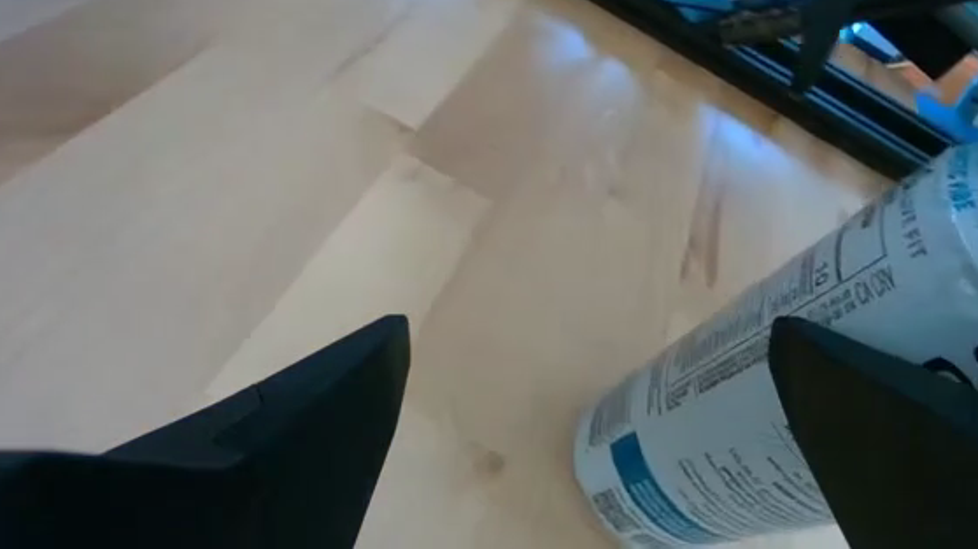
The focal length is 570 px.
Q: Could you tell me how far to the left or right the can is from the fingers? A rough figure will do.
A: right by 58 millimetres
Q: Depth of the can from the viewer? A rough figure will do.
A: 92 millimetres
